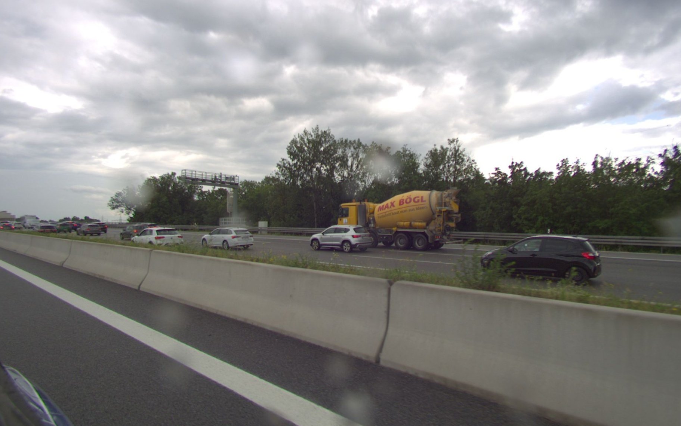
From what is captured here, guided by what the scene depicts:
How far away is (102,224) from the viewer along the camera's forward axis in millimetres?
45857

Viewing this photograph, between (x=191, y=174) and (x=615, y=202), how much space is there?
54031mm

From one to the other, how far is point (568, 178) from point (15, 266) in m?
56.8

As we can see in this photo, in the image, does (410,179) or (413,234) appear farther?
(410,179)

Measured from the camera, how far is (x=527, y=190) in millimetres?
55188

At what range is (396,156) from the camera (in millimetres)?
66668

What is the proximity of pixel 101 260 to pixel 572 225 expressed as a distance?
55.1 meters

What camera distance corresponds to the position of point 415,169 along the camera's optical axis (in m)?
67.6

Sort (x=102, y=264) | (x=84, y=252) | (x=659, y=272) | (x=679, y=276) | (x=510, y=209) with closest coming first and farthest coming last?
(x=102, y=264) → (x=84, y=252) → (x=679, y=276) → (x=659, y=272) → (x=510, y=209)

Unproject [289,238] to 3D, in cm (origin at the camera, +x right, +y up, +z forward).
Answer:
(-491, -238, 3555)

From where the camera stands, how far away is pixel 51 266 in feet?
37.8

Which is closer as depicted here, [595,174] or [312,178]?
[595,174]

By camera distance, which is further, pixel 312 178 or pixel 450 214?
pixel 312 178

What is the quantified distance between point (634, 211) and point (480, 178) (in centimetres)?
3243

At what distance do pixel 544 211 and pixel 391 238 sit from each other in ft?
127

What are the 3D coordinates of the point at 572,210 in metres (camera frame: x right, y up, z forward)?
(31.18, 0.35, 50.70)

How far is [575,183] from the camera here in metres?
50.2

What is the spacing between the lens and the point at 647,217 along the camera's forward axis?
1821 inches

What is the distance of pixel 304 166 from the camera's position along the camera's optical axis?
72.2 m

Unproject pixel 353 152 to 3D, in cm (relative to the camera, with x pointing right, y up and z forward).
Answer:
(259, 1211, 7737)

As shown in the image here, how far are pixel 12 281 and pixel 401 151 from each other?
7427cm

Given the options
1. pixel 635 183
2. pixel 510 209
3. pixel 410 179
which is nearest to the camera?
pixel 635 183

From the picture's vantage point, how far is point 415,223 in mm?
23507
